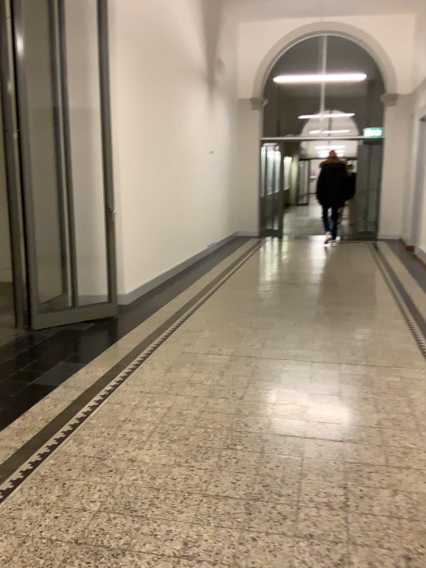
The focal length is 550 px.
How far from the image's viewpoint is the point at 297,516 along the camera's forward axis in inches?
87.6

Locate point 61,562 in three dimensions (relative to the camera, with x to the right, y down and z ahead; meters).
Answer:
(-0.54, 0.99, 1.98)

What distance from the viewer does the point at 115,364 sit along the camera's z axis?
13.0 ft

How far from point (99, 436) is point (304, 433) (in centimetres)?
108

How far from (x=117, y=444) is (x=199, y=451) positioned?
0.43m

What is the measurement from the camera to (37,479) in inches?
98.3

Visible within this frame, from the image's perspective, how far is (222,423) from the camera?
3048mm

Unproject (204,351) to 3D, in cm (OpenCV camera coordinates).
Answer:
(-6, 52, 426)

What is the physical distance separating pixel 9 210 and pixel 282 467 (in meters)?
3.25

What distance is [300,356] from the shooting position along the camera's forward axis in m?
4.12

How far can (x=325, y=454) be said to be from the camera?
8.86ft

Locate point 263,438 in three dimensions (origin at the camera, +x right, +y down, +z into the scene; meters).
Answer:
(0.27, 0.81, 2.87)

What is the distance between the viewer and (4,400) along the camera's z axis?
333 cm

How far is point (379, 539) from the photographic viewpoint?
82.0 inches

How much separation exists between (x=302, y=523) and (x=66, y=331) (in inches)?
123

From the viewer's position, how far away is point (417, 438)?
2848 millimetres
